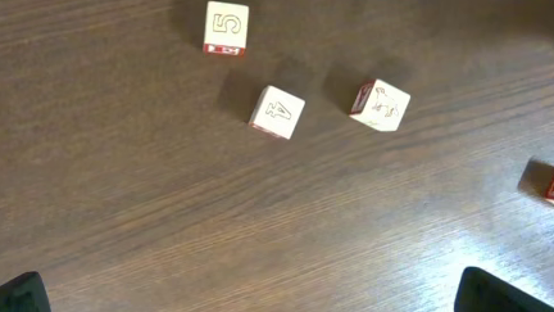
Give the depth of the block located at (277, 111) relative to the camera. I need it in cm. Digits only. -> 30.3
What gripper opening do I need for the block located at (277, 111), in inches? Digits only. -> 1.3
